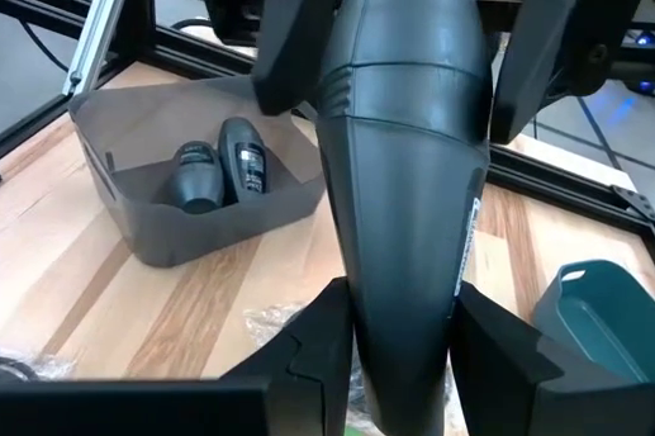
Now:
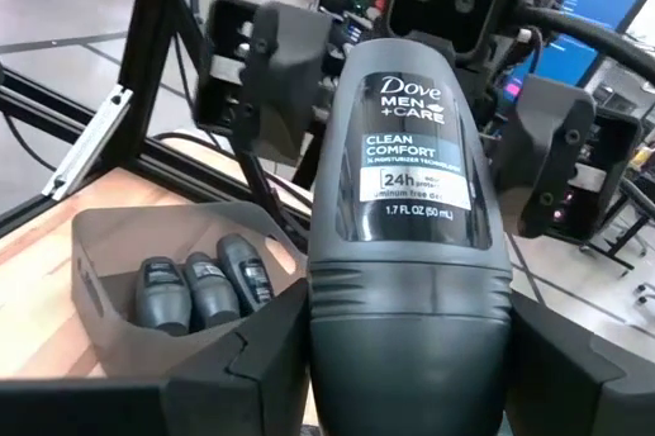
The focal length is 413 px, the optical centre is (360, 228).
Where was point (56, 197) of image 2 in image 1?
[76, 96]
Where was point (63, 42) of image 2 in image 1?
out of view
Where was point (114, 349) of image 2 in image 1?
[139, 228]
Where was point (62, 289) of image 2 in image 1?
[91, 184]
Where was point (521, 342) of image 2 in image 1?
on the gripper
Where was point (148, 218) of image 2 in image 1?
[160, 99]
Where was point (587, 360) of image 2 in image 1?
on the gripper
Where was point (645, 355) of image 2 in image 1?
out of view
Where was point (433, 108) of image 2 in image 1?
out of view
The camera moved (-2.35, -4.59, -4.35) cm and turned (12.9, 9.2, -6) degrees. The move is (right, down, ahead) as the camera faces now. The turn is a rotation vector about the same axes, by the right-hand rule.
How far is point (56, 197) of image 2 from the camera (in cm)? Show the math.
In image 1: (76, 96)
Lens distortion: small
Corrected for the turn = (76, 96) rotated by (-12.9, -9.2, 6) degrees = (-1, 149)
Disparity in x = -1 − 56 = -57 px
Pixels from centre = -1 − 360 = -361 px
Depth = (focal length × move right − pixels from centre × move ahead) / disparity = (413 × (-2.35) − (-361) × (-4.35)) / (-57) = (-970.55 − 1570.35) / (-57) = -2540.9 / (-57) = 44.6 cm
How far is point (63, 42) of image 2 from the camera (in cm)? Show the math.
In image 1: out of view, so can't triangulate
Estimated depth ≈ 260.6 cm
